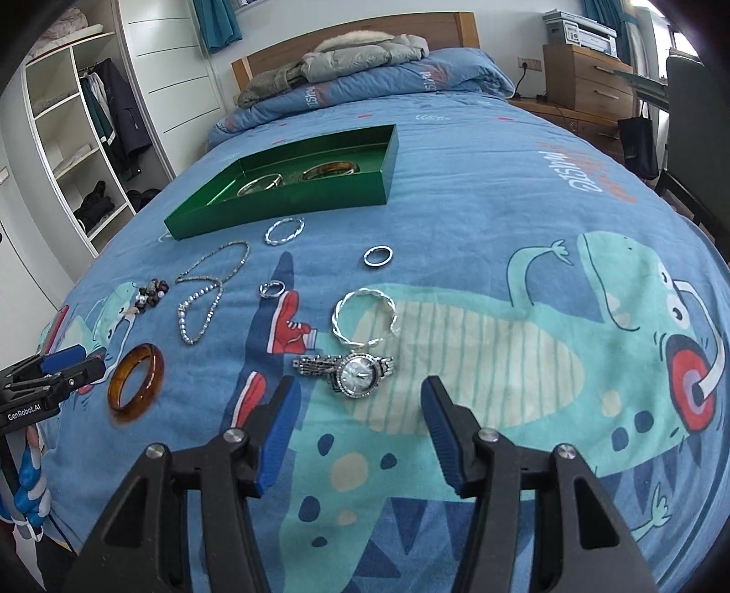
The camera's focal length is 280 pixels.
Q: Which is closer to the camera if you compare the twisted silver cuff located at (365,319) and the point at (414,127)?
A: twisted silver cuff located at (365,319)
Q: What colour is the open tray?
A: Green
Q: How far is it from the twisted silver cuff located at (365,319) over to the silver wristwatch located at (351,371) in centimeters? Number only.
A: 3.4
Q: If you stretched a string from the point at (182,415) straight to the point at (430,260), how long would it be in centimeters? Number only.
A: 19.7
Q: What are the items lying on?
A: They are on a bed with a blue cartoon-print cover.
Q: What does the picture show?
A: Bracelets, a wristwatch, and other jewellery are spread out near an open tray, with gripper jaws in the foreground and another gripper at the left.
